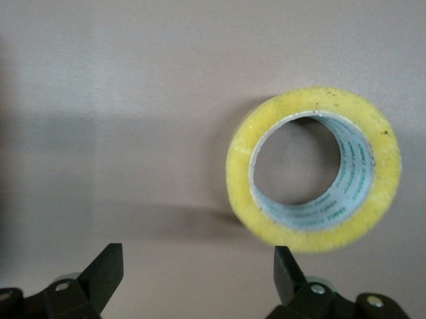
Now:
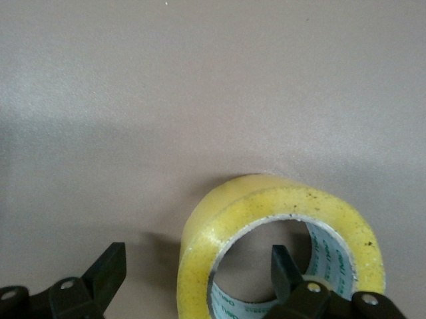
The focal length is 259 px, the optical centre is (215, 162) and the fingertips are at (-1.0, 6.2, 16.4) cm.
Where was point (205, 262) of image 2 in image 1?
[246, 153]
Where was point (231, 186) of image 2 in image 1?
[264, 101]
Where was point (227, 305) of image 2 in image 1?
[269, 202]
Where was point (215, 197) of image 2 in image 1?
[252, 109]
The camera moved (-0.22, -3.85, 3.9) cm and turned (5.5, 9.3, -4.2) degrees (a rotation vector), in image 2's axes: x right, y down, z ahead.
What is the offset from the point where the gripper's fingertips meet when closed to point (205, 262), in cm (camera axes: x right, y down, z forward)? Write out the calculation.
In image 1: (246, 153)
Lens distortion: small
Without the rotation = (246, 153) rotated by (-5.5, -9.3, 4.2) degrees = (203, 179)
Disparity in y = 179 − 262 = -83 px
Pixels from centre = 179 − 162 = 17 px
Depth = (focal length × move down − pixels from centre × move ahead) ÷ disparity = (259 × (-3.85) − 17 × 3.9) ÷ (-83) = (-997.15 − 66.3) ÷ (-83) = -1063.45 ÷ (-83) = 12.8 cm
Right of the camera = (x − centre x) × depth ÷ focal length = (205 − 215) × 12.8 ÷ 259 = -0.5 cm
Down from the camera = (y − centre y) × depth ÷ focal length = (262 − 162) × 12.8 ÷ 259 = 4.9 cm
From the fingertips = (right, down, depth) − fingertips = (-0.5, 4.9, 12.8) − (-1.0, 6.2, 16.4) = (0.5, -1.3, -3.6) cm
Would closing now pinch that exact spot? maybe
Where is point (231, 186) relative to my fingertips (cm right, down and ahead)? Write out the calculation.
In image 1: (264, 101)
Lens distortion: small
Without the rotation = (264, 101) rotated by (-5.5, -9.3, 4.2) degrees = (224, 130)
Disparity in y = 130 − 186 = -56 px
Pixels from centre = 130 − 162 = -32 px
Depth = (focal length × move down − pixels from centre × move ahead) ÷ disparity = (259 × (-3.85) − (-32) × 3.9) ÷ (-56) = (-997.15 − (-124.8)) ÷ (-56) = -872.35 ÷ (-56) = 15.6 cm
Right of the camera = (x − centre x) × depth ÷ focal length = (231 − 215) × 15.6 ÷ 259 = 1.0 cm
Down from the camera = (y − centre y) × depth ÷ focal length = (186 − 162) × 15.6 ÷ 259 = 1.4 cm
From the fingertips = (right, down, depth) − fingertips = (1.0, 1.4, 15.6) − (-1.0, 6.2, 16.4) = (2.0, -4.8, -0.8) cm
Would closing now pinch that exact spot? no
